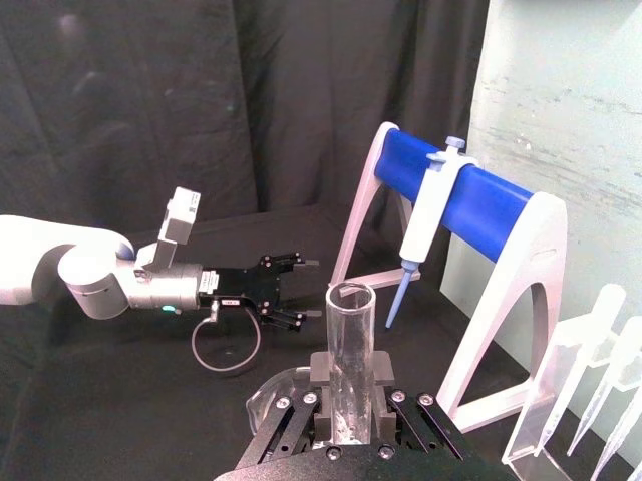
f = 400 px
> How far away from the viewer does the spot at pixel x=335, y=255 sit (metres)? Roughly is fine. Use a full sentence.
Relative to the camera, the spot at pixel x=335, y=255 sits at a depth of 0.76 m.
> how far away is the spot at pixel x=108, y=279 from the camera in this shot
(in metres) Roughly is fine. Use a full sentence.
In camera coordinates, the spot at pixel x=108, y=279 has a depth of 0.44 m.
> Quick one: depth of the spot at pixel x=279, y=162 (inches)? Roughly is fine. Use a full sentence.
The depth of the spot at pixel x=279, y=162 is 35 in.
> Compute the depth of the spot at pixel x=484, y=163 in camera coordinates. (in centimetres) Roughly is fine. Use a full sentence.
Looking through the camera, the spot at pixel x=484, y=163 is about 89 cm away.
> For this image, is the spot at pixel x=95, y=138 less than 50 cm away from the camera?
no
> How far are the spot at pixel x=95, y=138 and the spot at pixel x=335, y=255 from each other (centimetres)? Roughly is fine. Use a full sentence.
The actual distance between the spot at pixel x=95, y=138 and the spot at pixel x=335, y=255 is close to 50 cm.
